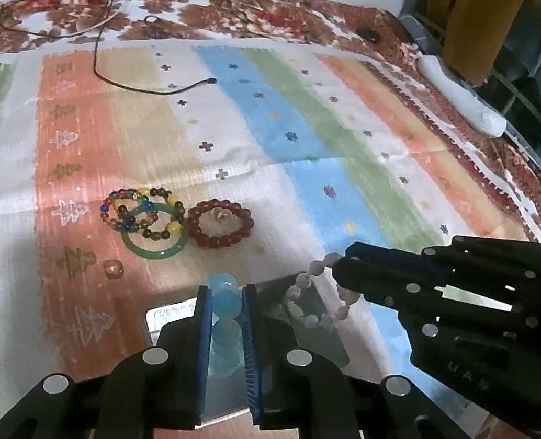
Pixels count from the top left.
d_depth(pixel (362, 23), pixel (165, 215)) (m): 0.646
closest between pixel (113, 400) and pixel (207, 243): pixel (113, 400)
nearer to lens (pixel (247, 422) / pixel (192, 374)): pixel (192, 374)
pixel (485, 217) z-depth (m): 0.564
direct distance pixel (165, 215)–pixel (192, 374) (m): 0.288
